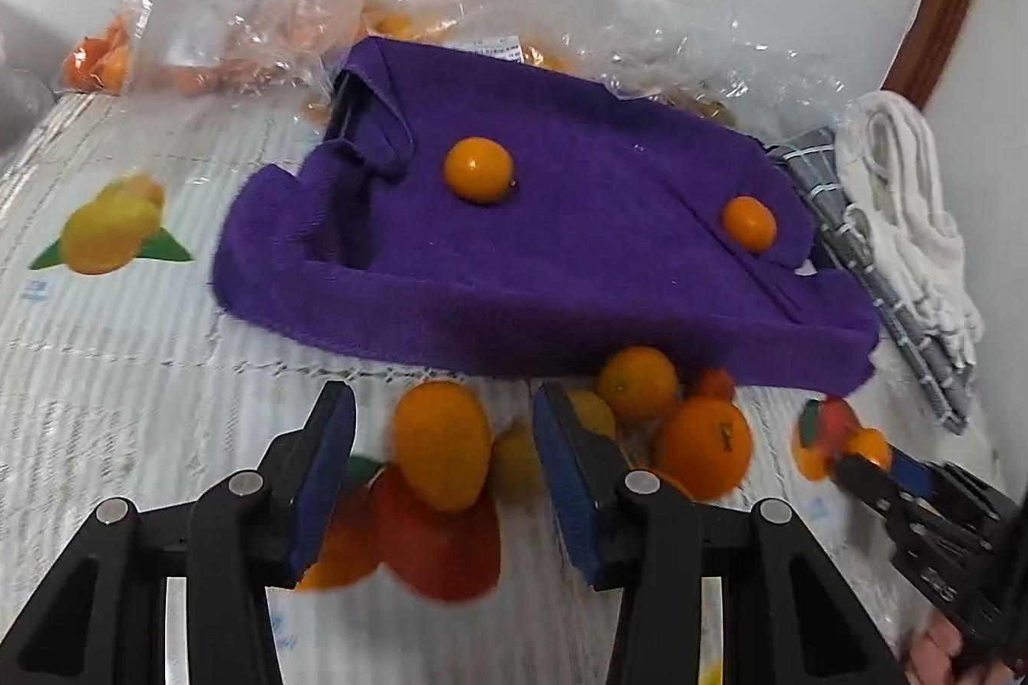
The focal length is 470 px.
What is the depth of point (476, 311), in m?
0.156
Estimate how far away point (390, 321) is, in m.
0.158
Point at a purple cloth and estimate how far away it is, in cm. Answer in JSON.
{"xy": [606, 249], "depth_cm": 23.4}
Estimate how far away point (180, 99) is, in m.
0.252
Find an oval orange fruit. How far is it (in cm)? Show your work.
Location: (475, 166)
Edge pixels: (450, 151), (508, 190)
Size in pixels = √((508 - 450)² + (190 - 151)²) = 70 px
Real size ≈ 3.4 cm
Depth = focal length × real size / size in pixels = 470 × 3.4 / 70 = 22.8 cm
